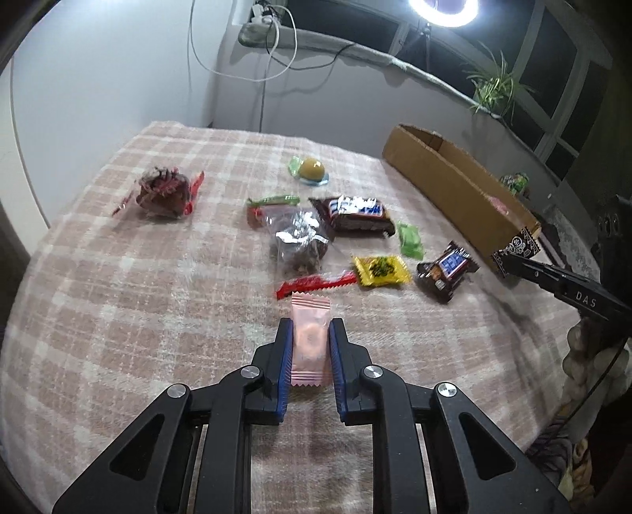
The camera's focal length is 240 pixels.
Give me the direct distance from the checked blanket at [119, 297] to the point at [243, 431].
approximately 119 millimeters
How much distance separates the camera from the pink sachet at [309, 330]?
approximately 121 millimeters
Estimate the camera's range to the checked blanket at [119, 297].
approximately 114 millimeters
